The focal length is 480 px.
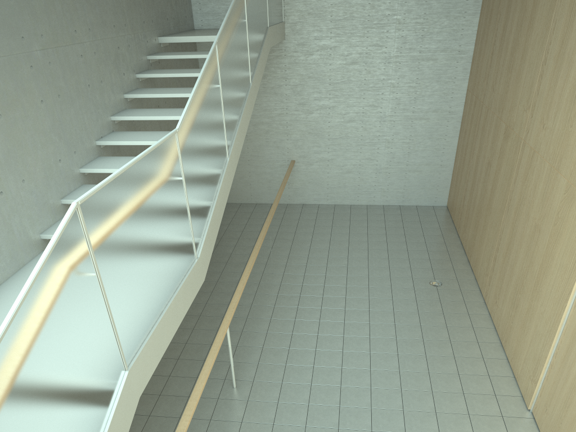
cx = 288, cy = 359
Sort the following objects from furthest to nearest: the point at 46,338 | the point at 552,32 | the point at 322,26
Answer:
the point at 322,26
the point at 552,32
the point at 46,338

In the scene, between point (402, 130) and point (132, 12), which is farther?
point (402, 130)

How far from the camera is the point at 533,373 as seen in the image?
472cm

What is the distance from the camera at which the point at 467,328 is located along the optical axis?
237 inches

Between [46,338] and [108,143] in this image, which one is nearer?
[46,338]

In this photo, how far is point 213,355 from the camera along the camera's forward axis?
14.0 ft

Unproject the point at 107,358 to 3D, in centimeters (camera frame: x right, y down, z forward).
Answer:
(-99, 0, 262)

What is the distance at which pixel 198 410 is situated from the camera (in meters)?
4.96

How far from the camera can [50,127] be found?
14.7ft

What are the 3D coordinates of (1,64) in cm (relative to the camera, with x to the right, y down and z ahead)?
(-229, -235, 382)

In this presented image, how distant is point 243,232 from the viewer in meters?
8.69

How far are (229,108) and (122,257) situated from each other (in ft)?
9.62

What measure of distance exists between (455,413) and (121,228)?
361 centimetres

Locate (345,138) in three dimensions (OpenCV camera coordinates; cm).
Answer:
(108, -413, 895)

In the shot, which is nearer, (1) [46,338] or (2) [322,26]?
(1) [46,338]

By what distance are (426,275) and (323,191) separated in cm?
348

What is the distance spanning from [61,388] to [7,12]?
11.7 feet

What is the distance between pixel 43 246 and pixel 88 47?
2.30 m

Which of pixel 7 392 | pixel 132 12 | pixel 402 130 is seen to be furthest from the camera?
pixel 402 130

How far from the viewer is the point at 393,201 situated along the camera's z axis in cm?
953

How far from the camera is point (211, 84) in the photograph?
4.24 m

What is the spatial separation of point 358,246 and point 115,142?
4.22m

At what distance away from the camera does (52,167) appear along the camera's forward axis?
4520mm
